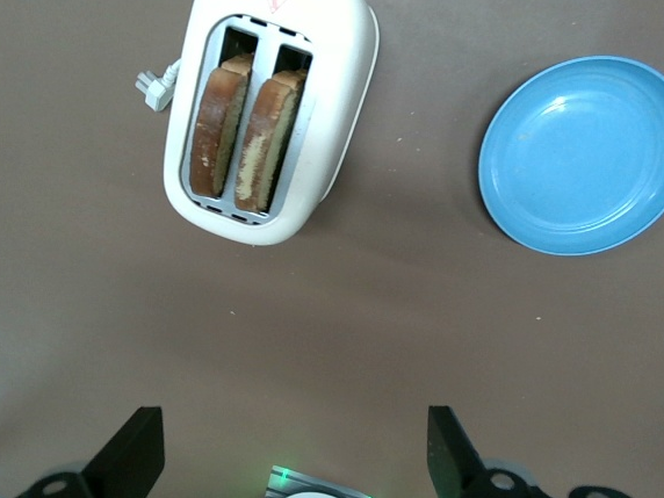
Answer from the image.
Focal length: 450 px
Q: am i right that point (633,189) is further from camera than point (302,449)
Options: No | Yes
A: No
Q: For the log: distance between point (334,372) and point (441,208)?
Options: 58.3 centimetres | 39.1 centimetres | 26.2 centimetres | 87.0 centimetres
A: 26.2 centimetres
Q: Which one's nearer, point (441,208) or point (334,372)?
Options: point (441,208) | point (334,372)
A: point (441,208)
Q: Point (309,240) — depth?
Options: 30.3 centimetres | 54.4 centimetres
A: 54.4 centimetres
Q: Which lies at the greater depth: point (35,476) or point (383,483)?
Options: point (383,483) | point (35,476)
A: point (35,476)
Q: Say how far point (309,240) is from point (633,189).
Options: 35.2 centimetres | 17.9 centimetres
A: 35.2 centimetres
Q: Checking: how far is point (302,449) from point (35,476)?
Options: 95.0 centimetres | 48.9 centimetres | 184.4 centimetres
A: 48.9 centimetres
